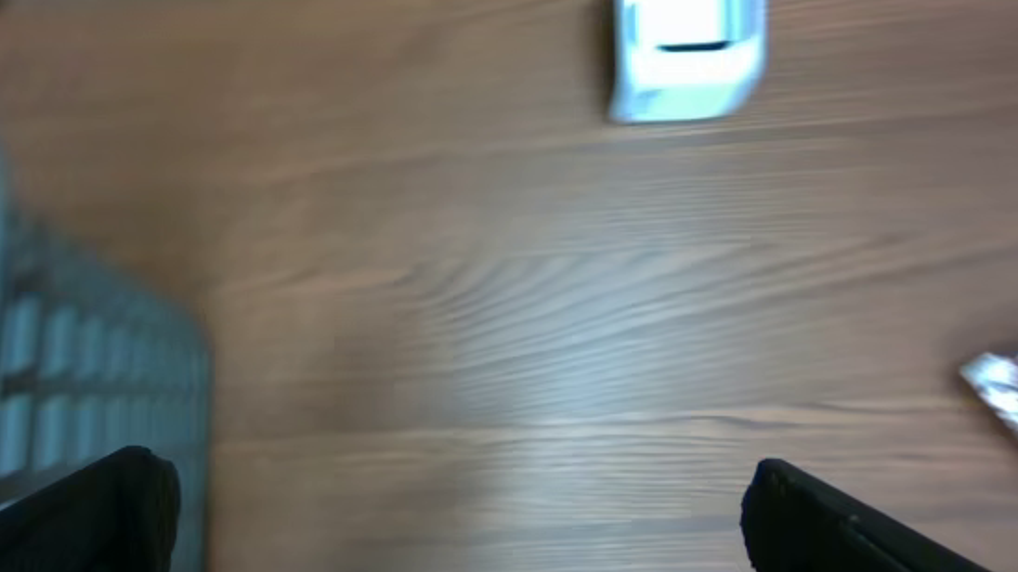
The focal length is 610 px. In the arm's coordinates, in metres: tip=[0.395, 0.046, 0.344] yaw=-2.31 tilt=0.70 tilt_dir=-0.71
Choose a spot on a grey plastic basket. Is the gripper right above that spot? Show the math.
Grey plastic basket: at (34, 368)
Spot straight below the gripper: (464, 436)
Gap right in the image ≈ -0.155 m
Gap up in the image ≈ 0.026 m
Image right, in the arm's axes = (cos(yaw), sin(yaw)) = (cos(-2.31), sin(-2.31)) = (-0.674, -0.739)
Image up, in the arm's axes = (-sin(yaw), cos(yaw)) = (0.739, -0.674)
Move = gap right · image right + gap up · image up = -0.155 · (-0.674, -0.739) + 0.026 · (0.739, -0.674) = (0.124, 0.097) m
Target = tip + move = (0.395, 0.046) + (0.124, 0.097) = (0.519, 0.143) m
Length of the move = √(0.124² + 0.097²) = 0.157 m
Lined up (within 0.02 m)? 0.157 ≥ 0.02, so no
